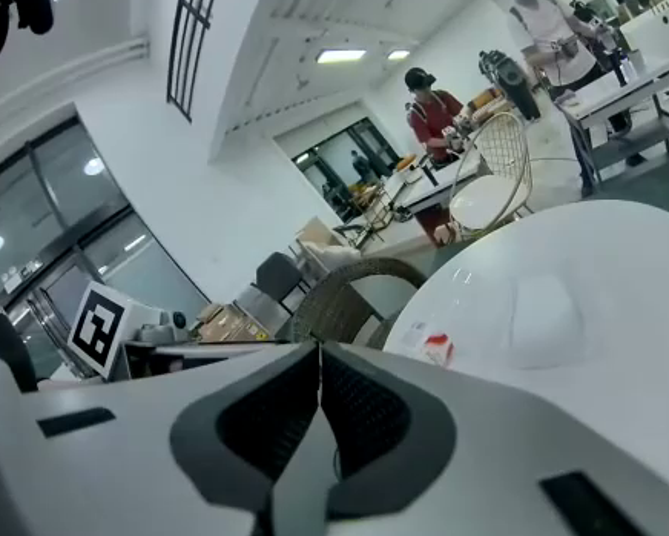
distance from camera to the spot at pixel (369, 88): 4.96 meters
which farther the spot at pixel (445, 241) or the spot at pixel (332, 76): the spot at pixel (332, 76)
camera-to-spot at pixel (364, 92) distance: 5.11 meters
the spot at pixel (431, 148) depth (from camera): 1.66 meters
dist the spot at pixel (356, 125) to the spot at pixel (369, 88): 1.26 meters
